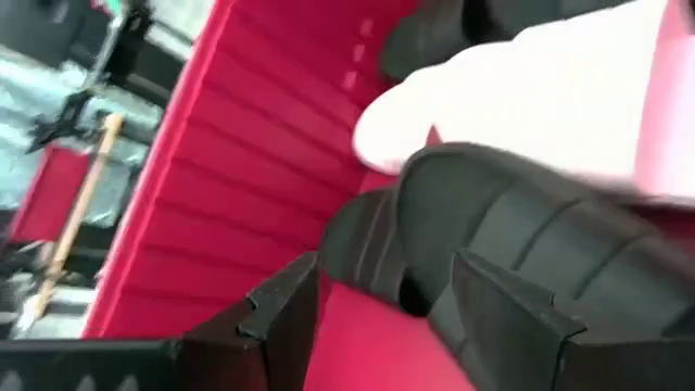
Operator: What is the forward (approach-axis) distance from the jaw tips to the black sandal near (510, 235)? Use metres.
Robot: 0.048m
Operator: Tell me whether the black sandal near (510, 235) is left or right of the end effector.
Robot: Right
